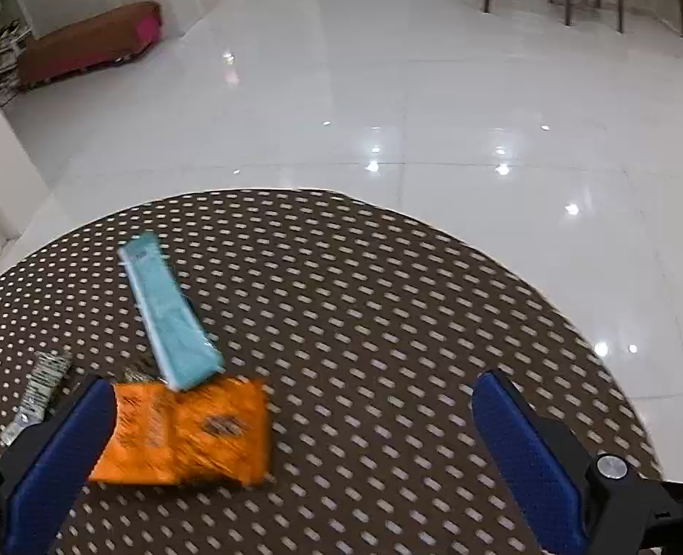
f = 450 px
**nearer the camera? the spot at (250, 423) or the spot at (592, 468)
Tell me briefly.**
The spot at (592, 468) is closer to the camera.

**how far away is the spot at (102, 431) from the camera in this shot
Tell me briefly.**
That's 94 mm.

**Identify the one closer to the camera: the spot at (195, 71) or the spot at (387, 448). Tell me briefly.**
The nearer one is the spot at (387, 448).

**Of the spot at (138, 381) and the spot at (511, 548), which sits deeper in the scene? Tell me briefly.**
Looks like the spot at (138, 381).

**What distance is there between the spot at (138, 381) and the spot at (195, 71)? Tell me briefly.**
Approximately 2351 mm.

